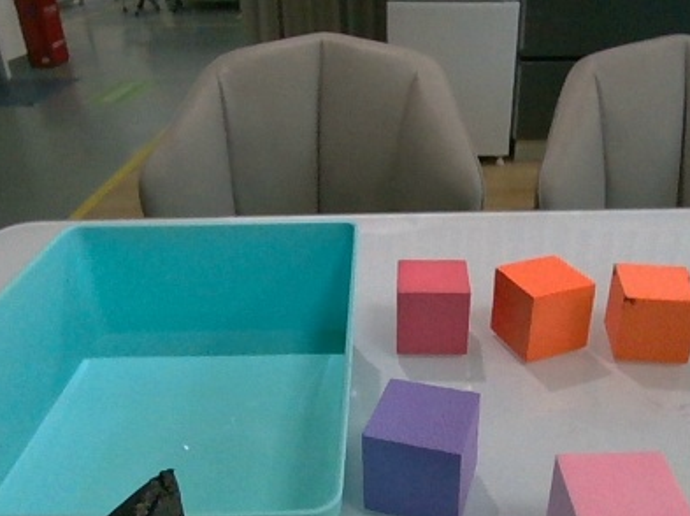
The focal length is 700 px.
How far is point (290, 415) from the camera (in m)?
0.514
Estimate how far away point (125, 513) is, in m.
0.091
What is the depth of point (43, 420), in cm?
50.5
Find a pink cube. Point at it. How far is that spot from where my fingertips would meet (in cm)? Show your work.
Where the fingertips would meet: pixel (445, 465), depth ≈ 10.2 cm
Pink cube: pixel (432, 288), depth ≈ 55.6 cm
Forward = object depth - fingertip depth = 55.6 - 10.2 = 45.4 cm
Right of the fingertips ≈ 3.0 cm
Down from the fingertips ≈ -4.4 cm
Total distance = sqrt(forward^2 + right^2 + down^2) = sqrt(45.4^2 + 3.0^2 + (-4.4)^2) = 45.7 cm
